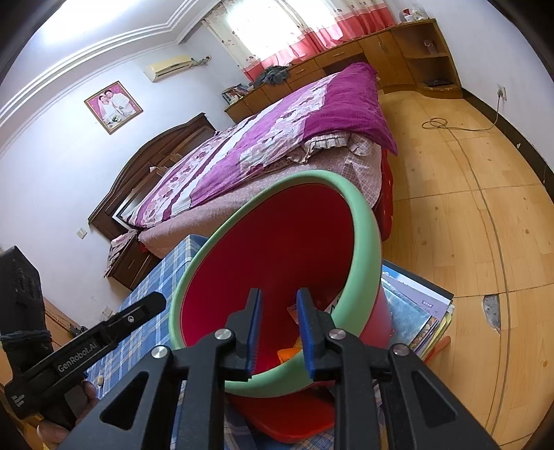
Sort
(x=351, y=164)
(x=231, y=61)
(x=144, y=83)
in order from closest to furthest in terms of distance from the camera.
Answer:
(x=351, y=164), (x=144, y=83), (x=231, y=61)

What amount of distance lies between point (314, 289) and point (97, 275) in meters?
2.15

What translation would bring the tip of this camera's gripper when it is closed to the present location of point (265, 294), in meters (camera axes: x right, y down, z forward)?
(-0.022, 0.056, 0.229)

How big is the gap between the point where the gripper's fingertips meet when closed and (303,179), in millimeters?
151

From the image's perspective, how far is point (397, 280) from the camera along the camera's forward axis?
0.36m

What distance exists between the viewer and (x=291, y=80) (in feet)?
7.39

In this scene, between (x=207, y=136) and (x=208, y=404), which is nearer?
(x=208, y=404)

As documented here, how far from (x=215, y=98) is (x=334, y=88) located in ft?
9.57

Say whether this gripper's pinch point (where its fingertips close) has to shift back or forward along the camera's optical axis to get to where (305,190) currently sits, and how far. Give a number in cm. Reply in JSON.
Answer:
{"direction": "forward", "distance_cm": 11.5}

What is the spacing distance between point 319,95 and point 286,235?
102.7 centimetres

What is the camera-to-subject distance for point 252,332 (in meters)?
0.08

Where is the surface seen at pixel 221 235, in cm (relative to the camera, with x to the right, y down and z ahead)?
(-8.2, -0.8, 30.3)

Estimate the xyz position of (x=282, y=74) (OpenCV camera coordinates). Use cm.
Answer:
(6.1, -220.3, 218.8)

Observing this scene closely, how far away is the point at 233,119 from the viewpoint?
10.023 ft

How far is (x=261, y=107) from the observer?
272.1 centimetres

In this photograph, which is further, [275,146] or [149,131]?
[149,131]

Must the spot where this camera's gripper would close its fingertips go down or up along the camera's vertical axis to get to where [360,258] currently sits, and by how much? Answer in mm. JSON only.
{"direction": "up", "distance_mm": 25}

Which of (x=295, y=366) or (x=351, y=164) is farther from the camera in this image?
(x=351, y=164)

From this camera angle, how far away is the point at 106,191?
162.0 centimetres

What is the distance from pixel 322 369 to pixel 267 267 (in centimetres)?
27.8

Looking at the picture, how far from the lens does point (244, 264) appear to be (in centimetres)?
32.3

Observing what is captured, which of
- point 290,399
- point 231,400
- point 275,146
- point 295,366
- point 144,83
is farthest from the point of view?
point 144,83

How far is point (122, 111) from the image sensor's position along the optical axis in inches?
65.80

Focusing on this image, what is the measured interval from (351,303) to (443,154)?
4.171ft

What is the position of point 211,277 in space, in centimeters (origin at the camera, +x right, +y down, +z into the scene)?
(-9.5, 5.2, 29.2)

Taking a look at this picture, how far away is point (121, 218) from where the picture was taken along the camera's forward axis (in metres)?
1.66

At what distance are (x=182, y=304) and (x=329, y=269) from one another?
24.1 cm
